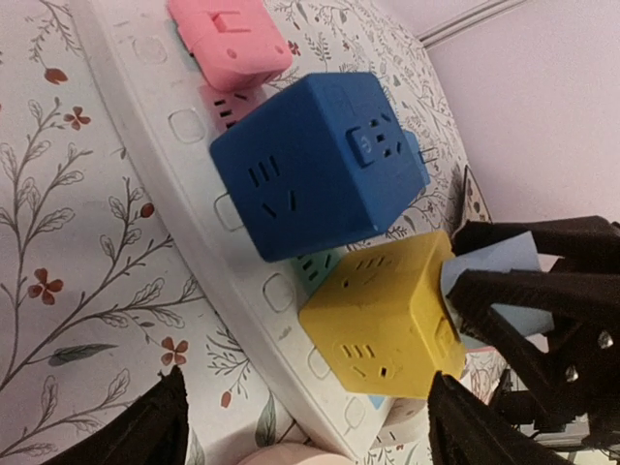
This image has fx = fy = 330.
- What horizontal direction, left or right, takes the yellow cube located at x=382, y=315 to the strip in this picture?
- Left
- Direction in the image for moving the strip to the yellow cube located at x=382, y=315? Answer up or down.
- Down
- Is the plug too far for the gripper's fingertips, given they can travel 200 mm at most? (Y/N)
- N
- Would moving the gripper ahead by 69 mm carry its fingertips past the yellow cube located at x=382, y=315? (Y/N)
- Y
